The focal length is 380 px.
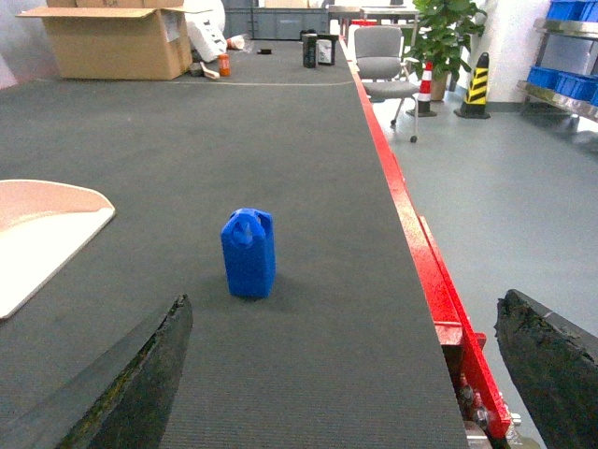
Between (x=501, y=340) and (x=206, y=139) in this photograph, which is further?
(x=206, y=139)

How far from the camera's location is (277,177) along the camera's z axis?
2.282ft

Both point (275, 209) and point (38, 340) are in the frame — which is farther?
point (275, 209)

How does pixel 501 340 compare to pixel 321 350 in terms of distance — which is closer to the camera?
pixel 501 340

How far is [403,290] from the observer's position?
416 millimetres

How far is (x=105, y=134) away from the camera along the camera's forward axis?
2.982ft

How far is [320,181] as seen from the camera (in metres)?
0.68

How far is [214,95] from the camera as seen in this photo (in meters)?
1.24

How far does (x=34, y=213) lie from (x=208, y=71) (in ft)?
3.57

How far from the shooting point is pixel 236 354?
1.126 feet

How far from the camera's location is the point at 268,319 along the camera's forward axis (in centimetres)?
38.0

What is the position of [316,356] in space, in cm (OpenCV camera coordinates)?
(0.9, 11.4, 34.2)

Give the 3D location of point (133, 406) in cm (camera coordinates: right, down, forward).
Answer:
(-3.3, 3.3, 7.1)

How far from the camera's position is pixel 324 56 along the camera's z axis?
1.74 metres

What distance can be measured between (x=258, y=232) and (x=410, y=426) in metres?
0.21

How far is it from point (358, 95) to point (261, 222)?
0.97 metres

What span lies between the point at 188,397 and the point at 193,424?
2.5 cm
